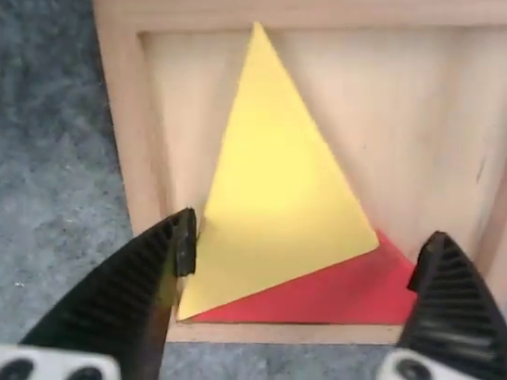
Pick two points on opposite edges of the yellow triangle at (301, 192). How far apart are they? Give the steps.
Real span: about 4.2 cm
Opposite edges: (216, 170), (360, 208)
Span in pixels = sqrt((360 - 216)^2 + (208 - 170)^2) = 149 px
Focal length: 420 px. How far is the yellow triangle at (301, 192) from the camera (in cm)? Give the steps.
Depth = focal length * real span / span in pixels = 420 * 4.2 / 149 = 11.8 cm
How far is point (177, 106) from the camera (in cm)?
11.7
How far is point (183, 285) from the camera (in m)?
0.137
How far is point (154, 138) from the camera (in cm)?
11.9
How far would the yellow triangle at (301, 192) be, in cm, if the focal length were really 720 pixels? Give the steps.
Depth = focal length * real span / span in pixels = 720 * 4.2 / 149 = 20.3 cm
